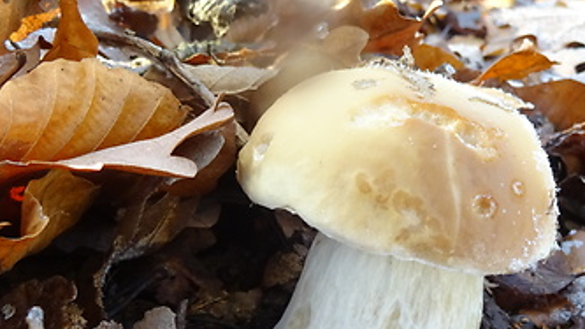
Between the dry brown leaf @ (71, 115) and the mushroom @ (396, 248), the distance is 3 in.
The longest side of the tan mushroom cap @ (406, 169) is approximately 3 in.
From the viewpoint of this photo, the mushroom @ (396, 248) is 8 in away.
